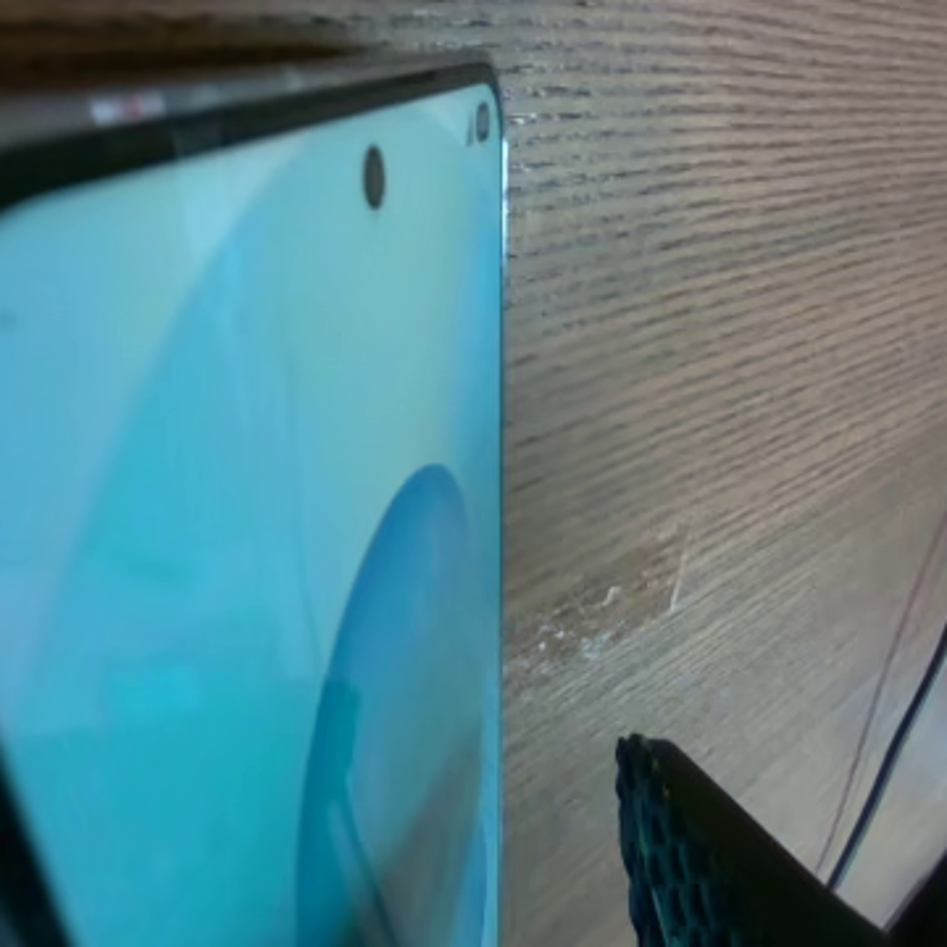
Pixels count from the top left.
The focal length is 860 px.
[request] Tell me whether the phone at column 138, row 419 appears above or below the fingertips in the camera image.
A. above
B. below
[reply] A
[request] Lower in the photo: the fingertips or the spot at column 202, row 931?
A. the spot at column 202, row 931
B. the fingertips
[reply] A
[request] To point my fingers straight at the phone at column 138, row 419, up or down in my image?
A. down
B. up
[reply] B
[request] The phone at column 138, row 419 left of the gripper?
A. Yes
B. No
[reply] A
